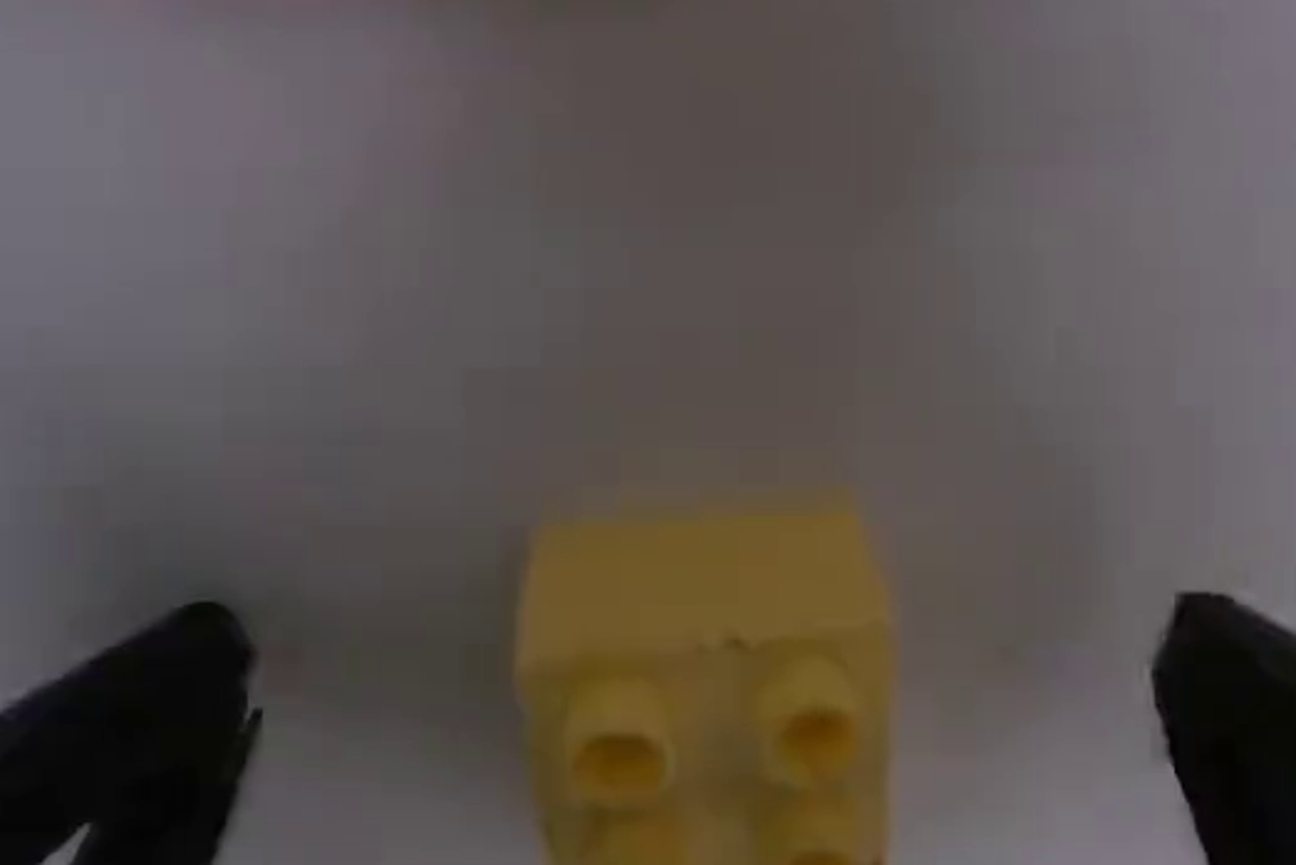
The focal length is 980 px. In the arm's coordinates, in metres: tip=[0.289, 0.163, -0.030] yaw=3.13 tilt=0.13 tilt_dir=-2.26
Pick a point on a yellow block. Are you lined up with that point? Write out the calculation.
Yellow block: at (702, 658)
Spot straight below the gripper: (708, 655)
Gap right in the image: about -0.002 m
Gap up in the image: about 0.011 m
Image right, in the arm's axes = (cos(yaw), sin(yaw)) = (cos(3.13), sin(3.13)) = (-1.000, 0.012)
Image up, in the arm's axes = (-sin(yaw), cos(yaw)) = (-0.012, -1.000)
Move = gap right * image right + gap up * image up = -0.002 * (-1.000, 0.012) + 0.011 * (-0.012, -1.000) = (0.002, -0.011) m
New position = tip + move = (0.289, 0.163) + (0.002, -0.011) = (0.291, 0.152) m
Length of the move = sqrt(0.002^2 + (-0.011)^2) = 0.011 m
Lined up (within 0.02 m)? 0.011 < 0.02, so yes
